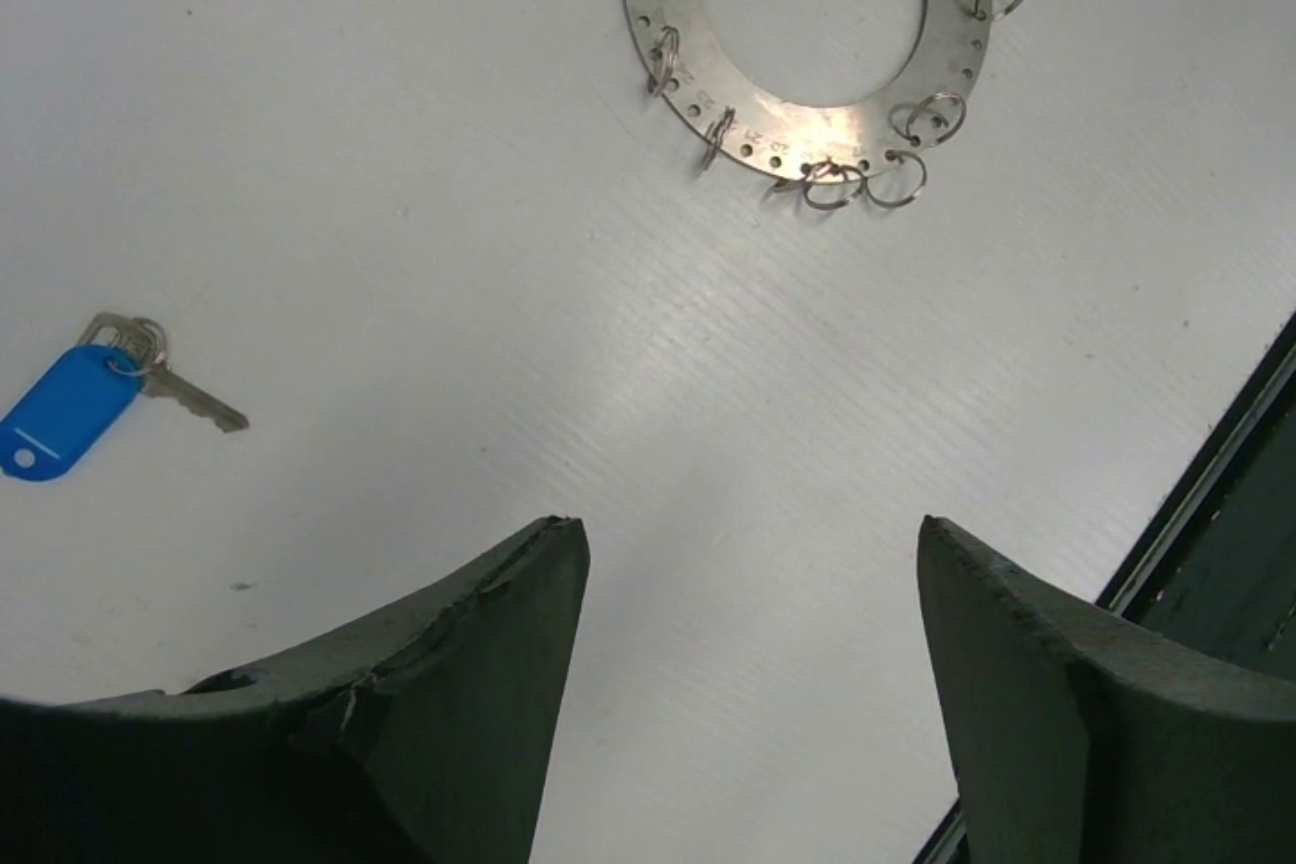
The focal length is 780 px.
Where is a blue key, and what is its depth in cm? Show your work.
Pixel: (80, 396)
Edge pixels: (8, 474), (122, 351)
Span in pixels = √((122 − 8)² + (474 − 351)²) = 168 px
True span ≈ 5.0 cm
Distance = focal length × true span ÷ span in pixels = 780 × 5.0 ÷ 168 = 23.2 cm
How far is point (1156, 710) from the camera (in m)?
0.06
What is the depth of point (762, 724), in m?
0.30
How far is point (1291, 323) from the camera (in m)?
0.34
